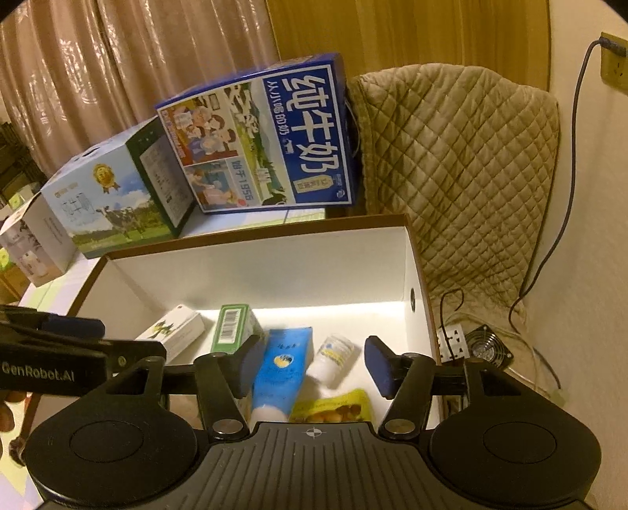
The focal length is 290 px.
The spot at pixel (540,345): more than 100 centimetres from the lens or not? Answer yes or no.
no
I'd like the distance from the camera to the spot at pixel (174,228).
The spot at pixel (174,228) lies at roughly 47.4 centimetres from the camera.
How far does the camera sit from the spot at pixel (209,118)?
In camera coordinates, the spot at pixel (209,118) has a depth of 36.4 centimetres.
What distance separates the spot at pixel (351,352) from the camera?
The spot at pixel (351,352) has a depth from the camera of 26.2 centimetres.
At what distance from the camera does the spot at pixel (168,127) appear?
The distance from the camera to the spot at pixel (168,127) comes out to 38.0 centimetres.
